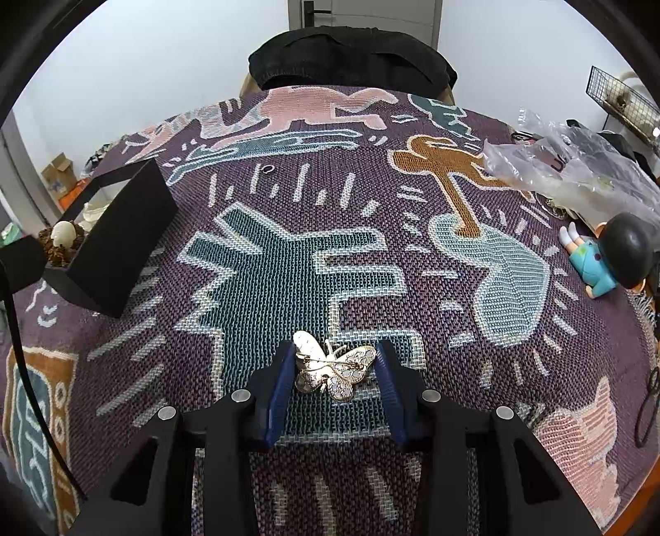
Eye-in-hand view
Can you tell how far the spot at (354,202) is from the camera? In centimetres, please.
Roughly 19.3 centimeters.
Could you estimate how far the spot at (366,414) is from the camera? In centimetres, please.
Roughly 10.8 centimeters.
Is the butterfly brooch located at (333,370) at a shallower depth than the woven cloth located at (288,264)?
Yes.
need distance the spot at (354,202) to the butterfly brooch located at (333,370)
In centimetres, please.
Roughly 13.2 centimeters.
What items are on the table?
Patterned cloth, butterfly brooch, black box, clear plastic bag, small figurine
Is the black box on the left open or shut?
Open
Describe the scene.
A robot gripper reaches over a table covered with a purple woven cloth showing teal, pink and brown figures. A gold and white butterfly brooch sits between the gripper's fingers. A black box is on the left, a clear plastic bag and a small figurine are on the right, and something black is draped at the far side.
